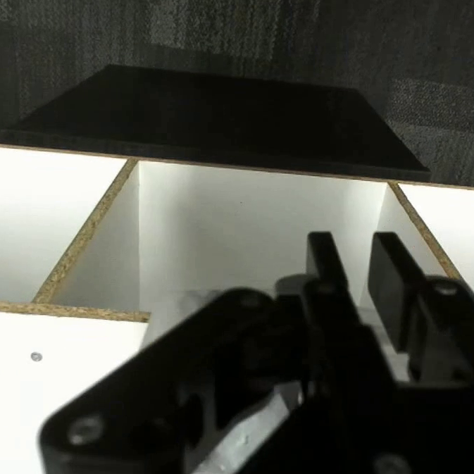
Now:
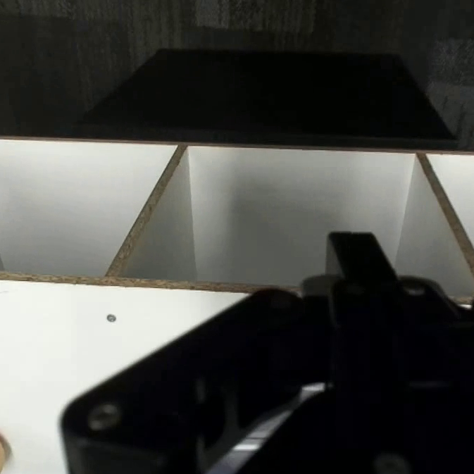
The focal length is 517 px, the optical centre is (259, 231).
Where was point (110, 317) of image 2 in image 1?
[35, 356]
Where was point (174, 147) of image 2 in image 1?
[123, 161]
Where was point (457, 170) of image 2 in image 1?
[433, 201]
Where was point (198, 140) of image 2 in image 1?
[151, 156]
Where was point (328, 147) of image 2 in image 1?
[295, 171]
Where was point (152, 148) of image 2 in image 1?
[98, 160]
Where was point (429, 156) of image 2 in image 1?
[401, 185]
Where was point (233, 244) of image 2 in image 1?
[184, 274]
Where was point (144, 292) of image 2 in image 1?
[83, 324]
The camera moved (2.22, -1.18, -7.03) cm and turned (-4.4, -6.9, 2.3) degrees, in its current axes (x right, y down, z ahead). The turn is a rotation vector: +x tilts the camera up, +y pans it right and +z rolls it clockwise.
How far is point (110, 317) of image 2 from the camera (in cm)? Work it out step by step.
In image 1: (35, 356)
Lens distortion: small
Without the rotation = (35, 356) rotated by (4.4, 6.9, -2.3) degrees = (112, 317)
Parallax in x = 112 − 110 = 2 px, too small to triangulate
Estimated depth ≈ 42.3 cm
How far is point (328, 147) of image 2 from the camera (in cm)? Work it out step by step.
In image 1: (295, 171)
Lens distortion: small
Without the rotation = (295, 171) rotated by (4.4, 6.9, -2.3) degrees = (356, 126)
Parallax in x = 356 − 328 = 28 px
Pixels from centre = 356 − 259 = 97 px
Depth = (focal length × move right − pixels from centre × move ahead) ÷ parallax = (517 × 2.22 − 97 × (-7.03)) ÷ 28 = (1147.74 − (-681.91)) ÷ 28 = 1829.65 ÷ 28 = 65.3 cm
